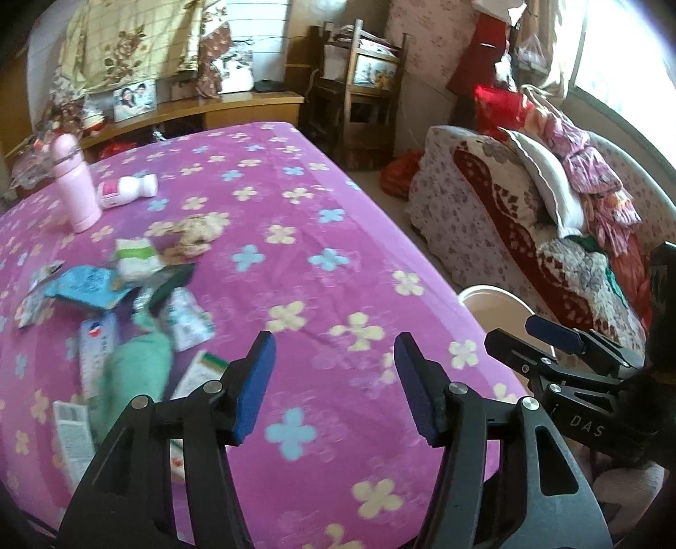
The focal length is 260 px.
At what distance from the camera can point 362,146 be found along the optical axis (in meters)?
1.366

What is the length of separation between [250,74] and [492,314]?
171.7 cm

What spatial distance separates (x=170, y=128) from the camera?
1.057m

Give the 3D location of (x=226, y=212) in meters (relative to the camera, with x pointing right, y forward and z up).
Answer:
(-0.157, 0.347, 0.092)

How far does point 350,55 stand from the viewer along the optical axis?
97.6 cm

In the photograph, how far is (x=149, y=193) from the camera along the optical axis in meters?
0.346

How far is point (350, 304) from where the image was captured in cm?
27.3

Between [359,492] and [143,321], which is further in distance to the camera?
[143,321]

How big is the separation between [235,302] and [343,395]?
0.462 feet

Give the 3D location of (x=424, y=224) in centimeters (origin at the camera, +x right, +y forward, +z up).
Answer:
(38.0, 104.1, 21.7)

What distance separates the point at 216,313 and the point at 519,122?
115.9cm

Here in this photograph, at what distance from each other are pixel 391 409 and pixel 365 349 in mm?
63

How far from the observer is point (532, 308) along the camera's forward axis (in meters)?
0.609

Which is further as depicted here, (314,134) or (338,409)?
(314,134)

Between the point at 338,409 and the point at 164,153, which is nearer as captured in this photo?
the point at 338,409

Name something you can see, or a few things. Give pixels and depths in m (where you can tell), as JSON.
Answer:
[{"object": "crumpled brownish wad", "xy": [194, 239], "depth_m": 0.269}, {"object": "wooden chair", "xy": [359, 114], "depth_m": 1.323}, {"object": "pink bottle", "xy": [76, 190]}, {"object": "sofa", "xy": [507, 220], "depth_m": 0.635}, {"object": "white bottle", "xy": [126, 192], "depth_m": 0.316}]

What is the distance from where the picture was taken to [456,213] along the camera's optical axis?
84.3cm

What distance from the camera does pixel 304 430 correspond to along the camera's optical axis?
182 millimetres
